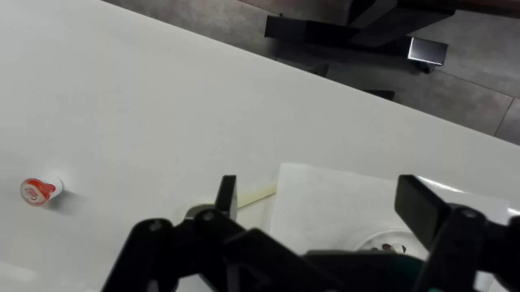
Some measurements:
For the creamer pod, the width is 3.5 cm.
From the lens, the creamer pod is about 37.4 cm away.
